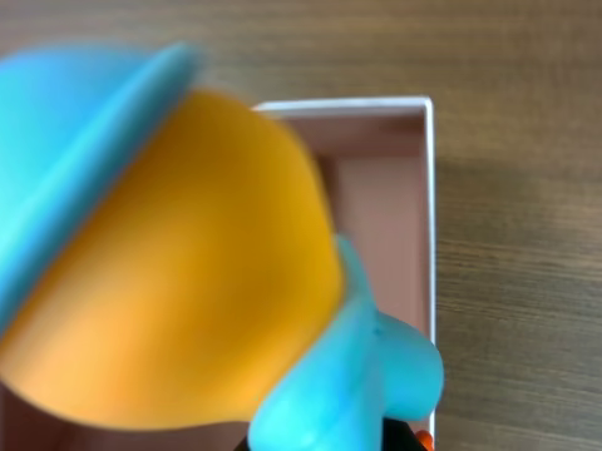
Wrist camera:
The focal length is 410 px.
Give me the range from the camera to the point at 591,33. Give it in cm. Roughly 19.9 cm from the viewpoint.
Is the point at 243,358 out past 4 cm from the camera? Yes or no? Yes
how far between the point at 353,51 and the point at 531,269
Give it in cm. Close to 15.4 cm.
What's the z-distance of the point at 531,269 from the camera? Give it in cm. The depth is 20.4 cm.
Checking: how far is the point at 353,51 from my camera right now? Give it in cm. The point at 353,51 sits about 22.8 cm away.
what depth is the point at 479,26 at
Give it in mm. Its depth is about 213 mm.
